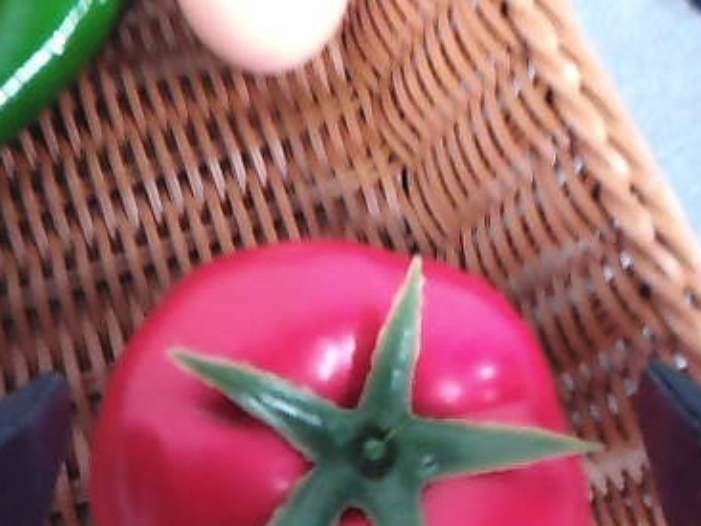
[request] Hey, quick one: is the brown wicker basket at 498,106 or the glossy red tomato at 343,458 farther from the gripper's fingertips?
[reply] The brown wicker basket.
[request] Toward the green pepper at 37,10, how far does the glossy red tomato at 343,458 need to go in each camera direction: left/right, up/down, forward/back? I need it in centimetres.
[reply] 7.2 centimeters to the left, 8.0 centimeters up, 7.5 centimeters forward.
